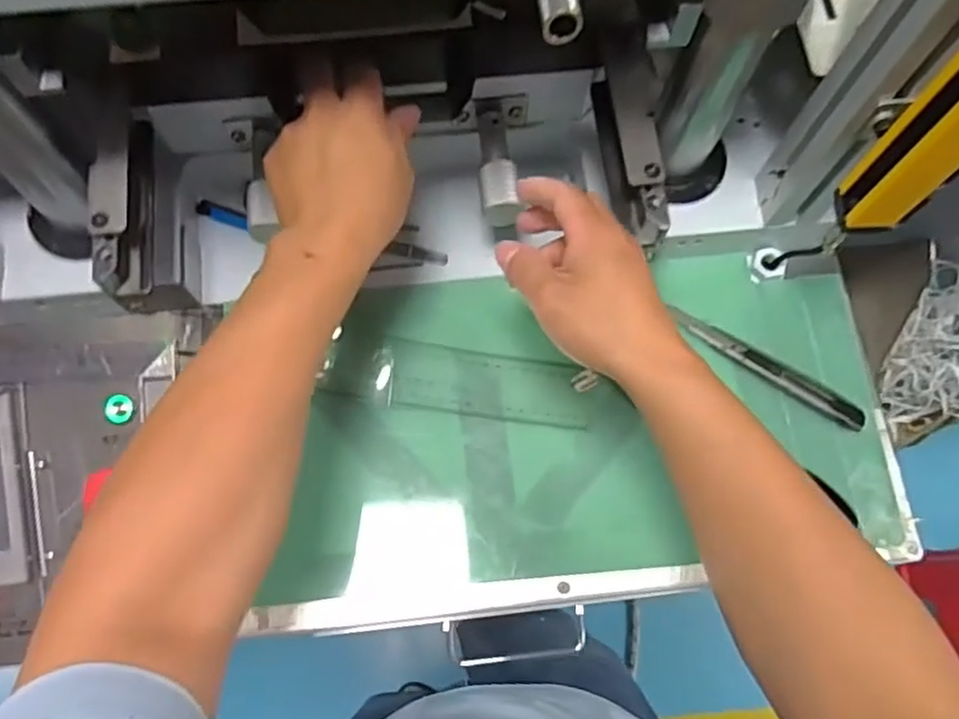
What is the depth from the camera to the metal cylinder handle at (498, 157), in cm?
48.4
